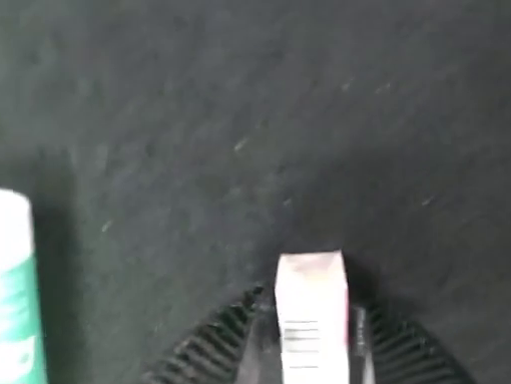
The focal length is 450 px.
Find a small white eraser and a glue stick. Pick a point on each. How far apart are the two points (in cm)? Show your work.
Small white eraser: at (311, 352), depth ~ 11.8 cm
Glue stick: at (18, 321), depth ~ 11.7 cm
Offset in the image plane ~ 7.6 cm
Depth offset = 11.8 - 11.7 = 0.1 cm
Distance = sqrt(offset in the image plane**2 + depth offset**2) = sqrt(7.6**2 + 0.1**2) = 7.6 cm
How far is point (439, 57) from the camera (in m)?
0.088
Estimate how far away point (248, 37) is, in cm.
8.9
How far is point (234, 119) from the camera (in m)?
0.097
